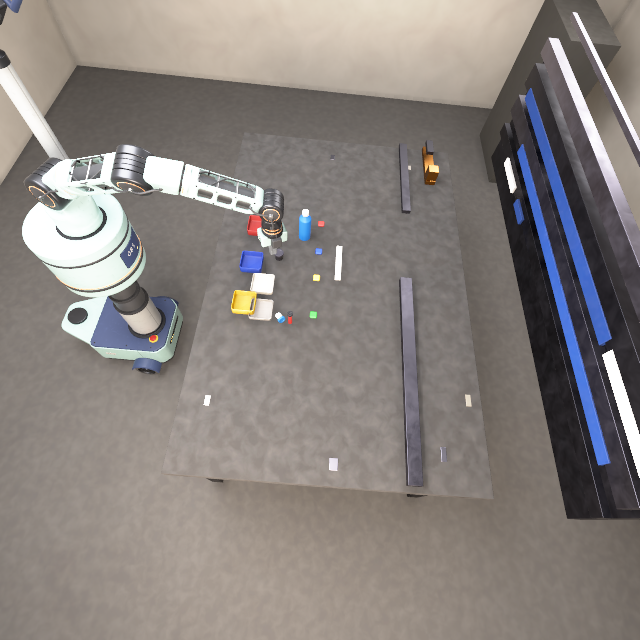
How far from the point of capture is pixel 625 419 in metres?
1.034

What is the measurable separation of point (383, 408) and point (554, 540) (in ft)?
4.490

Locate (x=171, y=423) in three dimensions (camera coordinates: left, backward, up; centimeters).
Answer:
(81.1, -208.7, -56.5)

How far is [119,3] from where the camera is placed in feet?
10.033

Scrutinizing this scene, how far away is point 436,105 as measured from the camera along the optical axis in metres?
3.579

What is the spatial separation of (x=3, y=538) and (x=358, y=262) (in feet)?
6.878

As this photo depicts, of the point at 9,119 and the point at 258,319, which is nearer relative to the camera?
the point at 258,319

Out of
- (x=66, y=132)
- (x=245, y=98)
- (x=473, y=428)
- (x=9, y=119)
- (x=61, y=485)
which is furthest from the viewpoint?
(x=245, y=98)

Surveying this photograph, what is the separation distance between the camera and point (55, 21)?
3.191 m

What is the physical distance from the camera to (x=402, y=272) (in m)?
1.674

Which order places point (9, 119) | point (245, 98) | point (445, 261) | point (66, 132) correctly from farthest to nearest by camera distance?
point (245, 98) > point (66, 132) > point (9, 119) > point (445, 261)

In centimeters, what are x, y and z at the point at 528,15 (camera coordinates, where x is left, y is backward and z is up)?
(-160.9, -294.8, 234.9)

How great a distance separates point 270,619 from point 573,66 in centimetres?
344.7

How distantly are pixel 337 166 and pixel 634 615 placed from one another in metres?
2.606

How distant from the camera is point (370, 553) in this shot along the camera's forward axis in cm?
186.3

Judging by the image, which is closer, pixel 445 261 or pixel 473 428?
pixel 473 428

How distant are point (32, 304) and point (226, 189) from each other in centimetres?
201.7

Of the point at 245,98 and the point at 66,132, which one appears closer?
the point at 66,132

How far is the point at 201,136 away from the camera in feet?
10.405

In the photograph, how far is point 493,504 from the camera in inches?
78.82

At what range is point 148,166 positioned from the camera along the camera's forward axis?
1.001 meters

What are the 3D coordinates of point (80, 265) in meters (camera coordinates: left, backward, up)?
(0.849, -1.355, 0.193)

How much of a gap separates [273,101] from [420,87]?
134.4cm
